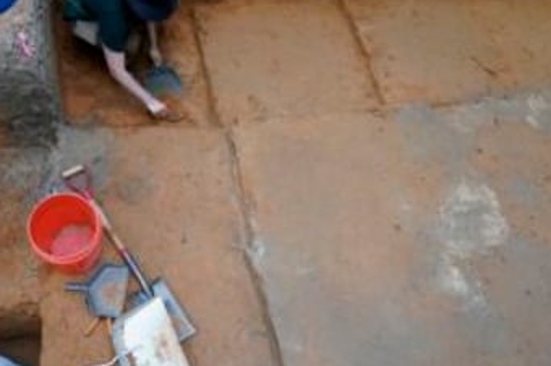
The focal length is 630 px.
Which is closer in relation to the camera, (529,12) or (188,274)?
(188,274)

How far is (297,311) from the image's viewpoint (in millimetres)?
2537

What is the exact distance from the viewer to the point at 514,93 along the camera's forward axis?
3481 mm

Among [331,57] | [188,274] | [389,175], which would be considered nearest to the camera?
[188,274]

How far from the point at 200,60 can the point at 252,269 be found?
4.40ft

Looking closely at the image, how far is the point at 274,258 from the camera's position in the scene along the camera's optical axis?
8.70ft

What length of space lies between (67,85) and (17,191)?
69 centimetres

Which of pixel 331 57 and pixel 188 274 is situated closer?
pixel 188 274

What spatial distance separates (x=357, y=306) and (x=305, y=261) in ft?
0.90

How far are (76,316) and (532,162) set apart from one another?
87.7 inches

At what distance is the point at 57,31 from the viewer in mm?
3207

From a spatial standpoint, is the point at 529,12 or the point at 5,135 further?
the point at 529,12

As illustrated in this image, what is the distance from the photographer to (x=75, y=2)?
2914mm

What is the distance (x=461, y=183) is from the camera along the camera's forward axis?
306 centimetres

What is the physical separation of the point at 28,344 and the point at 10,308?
0.29 meters

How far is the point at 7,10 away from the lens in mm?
2560

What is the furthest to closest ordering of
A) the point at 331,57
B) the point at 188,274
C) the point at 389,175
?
the point at 331,57 > the point at 389,175 > the point at 188,274

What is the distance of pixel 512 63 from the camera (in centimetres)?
375

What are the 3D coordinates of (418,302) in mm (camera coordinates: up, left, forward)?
(-489, -565, 2673)

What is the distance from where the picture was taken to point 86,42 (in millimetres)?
3134

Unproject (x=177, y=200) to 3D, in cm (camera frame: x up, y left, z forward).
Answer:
(-8, 45, 274)

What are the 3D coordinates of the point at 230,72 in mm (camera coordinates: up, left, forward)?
(599, 258, 3397)

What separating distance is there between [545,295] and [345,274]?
83 centimetres
